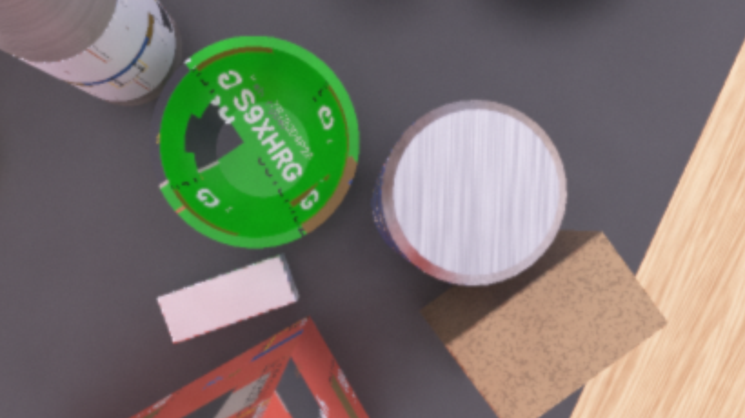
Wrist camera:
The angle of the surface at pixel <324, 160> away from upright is 45°.
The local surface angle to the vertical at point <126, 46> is 0°.
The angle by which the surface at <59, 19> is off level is 62°.
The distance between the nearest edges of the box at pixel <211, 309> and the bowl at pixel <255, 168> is 11 millimeters.
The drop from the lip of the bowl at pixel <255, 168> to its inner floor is 30 millimeters.
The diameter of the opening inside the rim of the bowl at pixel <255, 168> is 92 millimeters.
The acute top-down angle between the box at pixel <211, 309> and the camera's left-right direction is 19°.
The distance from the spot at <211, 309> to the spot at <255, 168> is 78 millimeters.
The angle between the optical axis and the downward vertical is 2°.
